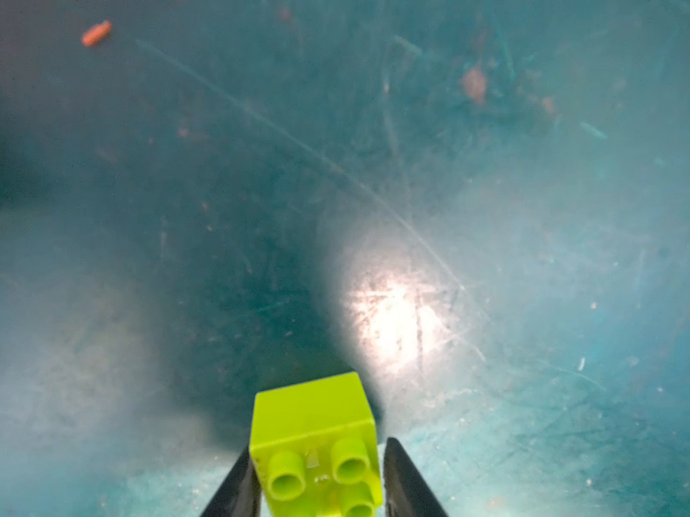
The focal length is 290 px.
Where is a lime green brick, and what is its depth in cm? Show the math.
Position in the image: (312, 429)
Endpoints: (251, 456), (376, 443)
Apparent size = √((376 - 251)² + (456 - 443)²) = 126 px
True size ≈ 3.2 cm
Distance = focal length · true size / apparent size = 290 · 3.2 / 126 = 7.4 cm
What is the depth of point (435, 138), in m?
0.067
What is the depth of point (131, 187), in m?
0.064
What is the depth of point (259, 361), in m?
0.083
